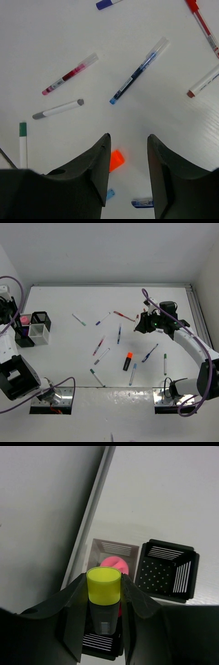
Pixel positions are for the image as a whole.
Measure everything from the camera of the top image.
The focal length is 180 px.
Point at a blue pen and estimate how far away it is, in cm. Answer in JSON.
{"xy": [138, 73], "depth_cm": 30.0}
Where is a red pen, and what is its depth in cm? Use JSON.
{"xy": [205, 28], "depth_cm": 26.7}
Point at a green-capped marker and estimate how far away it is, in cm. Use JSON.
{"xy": [23, 143], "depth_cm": 38.0}
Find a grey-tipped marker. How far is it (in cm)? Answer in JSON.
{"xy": [58, 110], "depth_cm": 35.5}
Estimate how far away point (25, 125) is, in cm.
38.6
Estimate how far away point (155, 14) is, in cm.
29.9
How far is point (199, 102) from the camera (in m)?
0.272
